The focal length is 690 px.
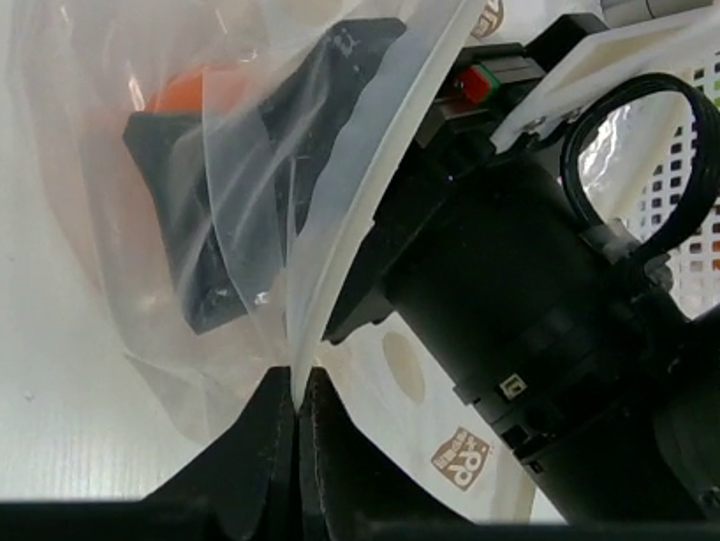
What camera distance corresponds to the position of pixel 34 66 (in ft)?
0.812

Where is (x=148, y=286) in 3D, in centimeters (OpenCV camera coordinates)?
(-8.5, 0.6, 27.1)

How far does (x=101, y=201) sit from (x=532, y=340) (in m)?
0.176

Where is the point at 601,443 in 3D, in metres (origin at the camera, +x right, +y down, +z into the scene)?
(0.055, 0.039, 0.160)

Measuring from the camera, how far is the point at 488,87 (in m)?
0.157

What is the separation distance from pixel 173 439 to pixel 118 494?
0.030 meters

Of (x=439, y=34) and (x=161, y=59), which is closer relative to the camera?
(x=439, y=34)

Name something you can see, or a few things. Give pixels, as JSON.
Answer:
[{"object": "clear zip-top bag", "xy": [99, 67]}, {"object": "small orange", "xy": [187, 90]}]

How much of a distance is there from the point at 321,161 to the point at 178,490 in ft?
0.307

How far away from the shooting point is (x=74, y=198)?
255mm

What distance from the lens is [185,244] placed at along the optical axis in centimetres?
21.1

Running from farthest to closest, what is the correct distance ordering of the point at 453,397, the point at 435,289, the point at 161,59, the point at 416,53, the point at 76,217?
the point at 453,397, the point at 161,59, the point at 76,217, the point at 435,289, the point at 416,53

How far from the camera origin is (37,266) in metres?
0.244

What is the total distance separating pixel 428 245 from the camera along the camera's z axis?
17.7cm

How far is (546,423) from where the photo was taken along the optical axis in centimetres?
16.8

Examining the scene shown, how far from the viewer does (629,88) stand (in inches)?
6.51

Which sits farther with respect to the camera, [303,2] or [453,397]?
[453,397]

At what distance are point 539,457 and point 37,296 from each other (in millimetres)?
182
